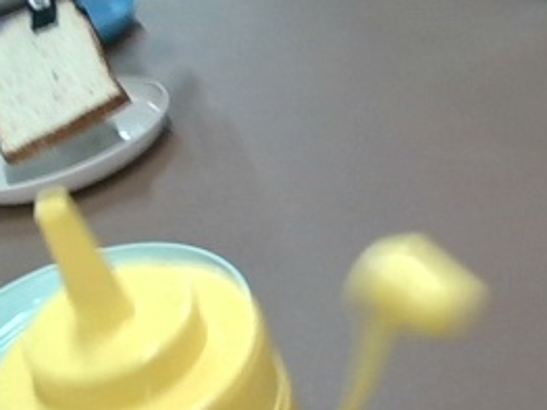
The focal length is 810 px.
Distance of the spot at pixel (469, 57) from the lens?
682 mm
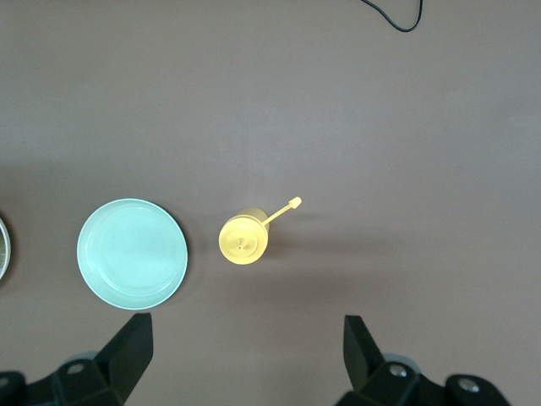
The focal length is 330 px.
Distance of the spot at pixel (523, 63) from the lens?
544 mm
